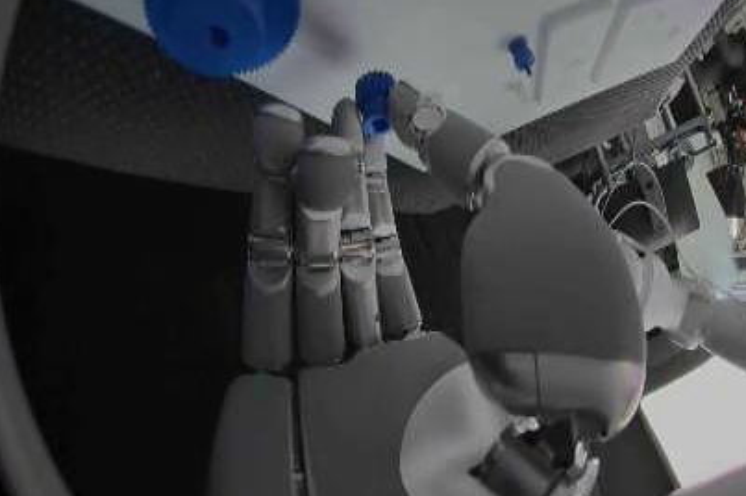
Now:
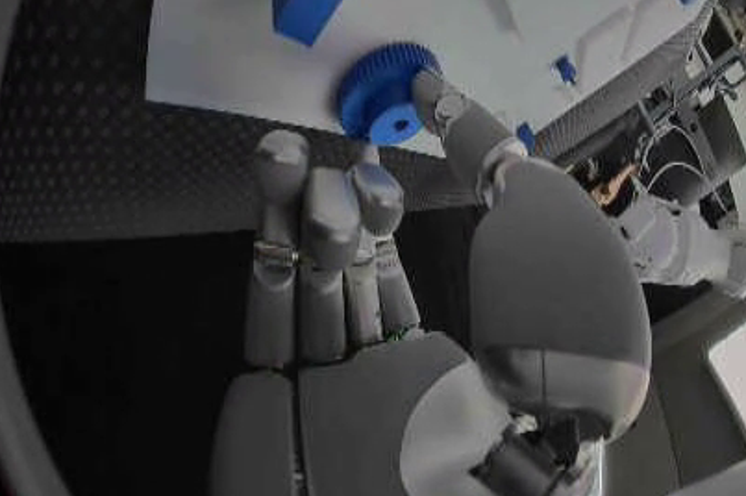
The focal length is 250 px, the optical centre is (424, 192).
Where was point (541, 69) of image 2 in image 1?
[490, 45]
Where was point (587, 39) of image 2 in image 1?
[554, 22]
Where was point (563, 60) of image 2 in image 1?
[520, 41]
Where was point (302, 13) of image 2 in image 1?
moved
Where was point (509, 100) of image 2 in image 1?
[447, 80]
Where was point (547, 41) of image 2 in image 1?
[499, 0]
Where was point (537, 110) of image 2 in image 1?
[485, 109]
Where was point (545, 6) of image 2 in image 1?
out of view
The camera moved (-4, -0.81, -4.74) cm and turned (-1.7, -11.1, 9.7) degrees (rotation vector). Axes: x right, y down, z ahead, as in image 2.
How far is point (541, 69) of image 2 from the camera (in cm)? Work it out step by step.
Match in image 1: (490, 45)
Lens distortion: too large to triangulate
Depth by eye ≈ 18.6 cm
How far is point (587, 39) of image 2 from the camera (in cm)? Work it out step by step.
Match in image 1: (554, 22)
Lens distortion: too large to triangulate
Depth by eye ≈ 16.0 cm
